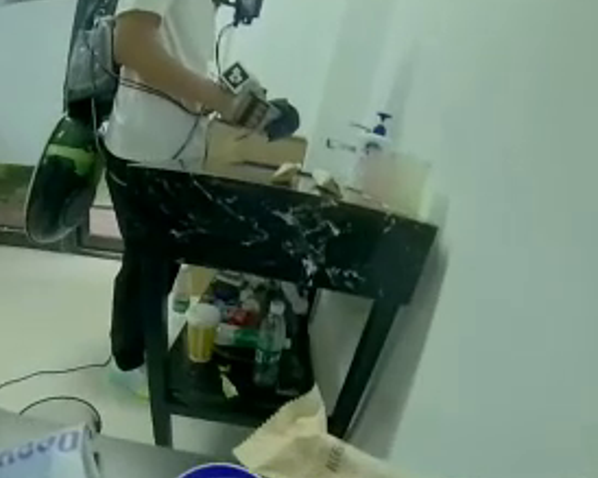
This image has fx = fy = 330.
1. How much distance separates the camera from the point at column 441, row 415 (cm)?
The point at column 441, row 415 sits about 38.4 cm away.
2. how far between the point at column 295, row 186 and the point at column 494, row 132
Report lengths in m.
It's about 0.304 m.
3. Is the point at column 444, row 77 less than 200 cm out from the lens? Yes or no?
yes
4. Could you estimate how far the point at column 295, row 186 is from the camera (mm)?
The point at column 295, row 186 sits about 525 mm away.
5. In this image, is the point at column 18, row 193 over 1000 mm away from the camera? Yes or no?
yes
